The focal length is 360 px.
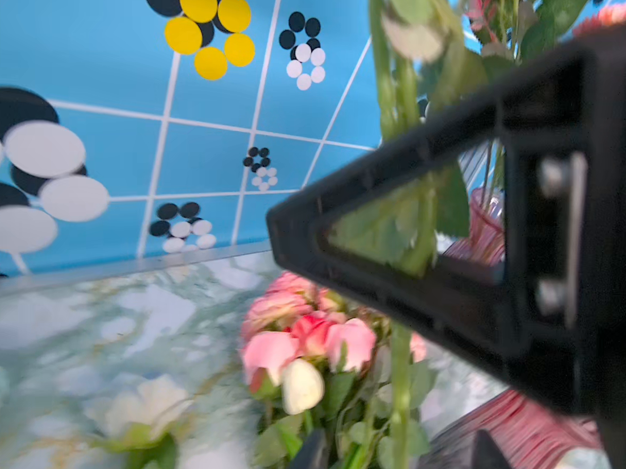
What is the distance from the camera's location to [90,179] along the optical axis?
1.516 ft

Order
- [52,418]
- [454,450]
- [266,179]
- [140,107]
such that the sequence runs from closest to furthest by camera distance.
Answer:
[454,450] < [52,418] < [140,107] < [266,179]

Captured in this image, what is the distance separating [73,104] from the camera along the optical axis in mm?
411

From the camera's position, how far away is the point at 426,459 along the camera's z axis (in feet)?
1.188

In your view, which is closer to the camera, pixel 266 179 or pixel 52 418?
pixel 52 418

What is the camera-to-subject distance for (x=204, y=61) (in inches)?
17.18

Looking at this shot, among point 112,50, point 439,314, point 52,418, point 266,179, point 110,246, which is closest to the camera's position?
point 439,314

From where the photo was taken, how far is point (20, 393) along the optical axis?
36.7 centimetres

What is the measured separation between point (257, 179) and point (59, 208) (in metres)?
0.225

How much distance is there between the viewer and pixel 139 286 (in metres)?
0.483

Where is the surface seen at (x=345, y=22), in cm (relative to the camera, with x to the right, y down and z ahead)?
(4.8, -25.7, 47.2)

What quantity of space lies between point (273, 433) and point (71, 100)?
13.95 inches

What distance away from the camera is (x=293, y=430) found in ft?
1.108

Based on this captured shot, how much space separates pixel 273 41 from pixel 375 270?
43.1cm

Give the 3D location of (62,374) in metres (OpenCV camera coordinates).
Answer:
(-0.223, 0.123, 0.386)

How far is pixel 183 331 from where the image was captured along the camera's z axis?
1.476 feet

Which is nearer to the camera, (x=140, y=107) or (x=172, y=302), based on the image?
(x=140, y=107)

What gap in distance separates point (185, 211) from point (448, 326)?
0.508 meters

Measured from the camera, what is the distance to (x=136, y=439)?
1.048 feet

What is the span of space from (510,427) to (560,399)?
27.1 centimetres

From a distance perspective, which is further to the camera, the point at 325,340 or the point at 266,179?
the point at 266,179

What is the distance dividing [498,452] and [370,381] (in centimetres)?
31.1

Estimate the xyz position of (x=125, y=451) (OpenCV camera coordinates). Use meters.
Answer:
(-0.145, 0.165, 0.322)
